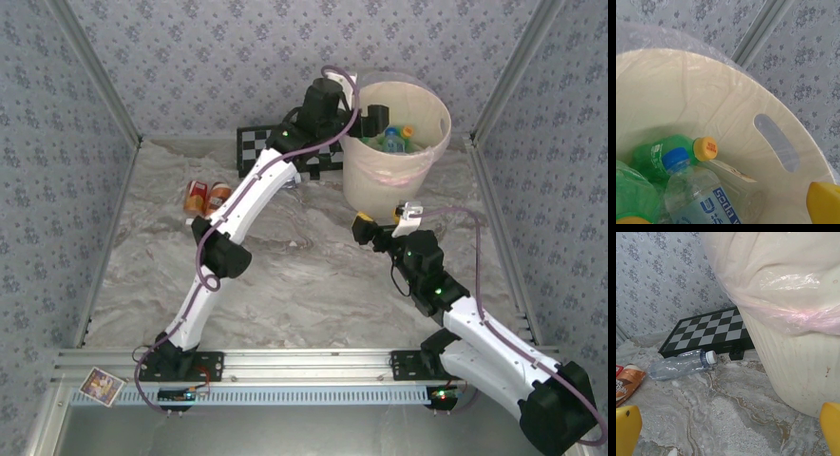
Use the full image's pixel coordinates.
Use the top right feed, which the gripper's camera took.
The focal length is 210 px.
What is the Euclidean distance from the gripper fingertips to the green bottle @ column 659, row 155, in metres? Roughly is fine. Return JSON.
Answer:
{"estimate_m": 0.19}
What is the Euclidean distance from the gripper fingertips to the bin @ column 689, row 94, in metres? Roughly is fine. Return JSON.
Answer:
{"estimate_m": 0.22}
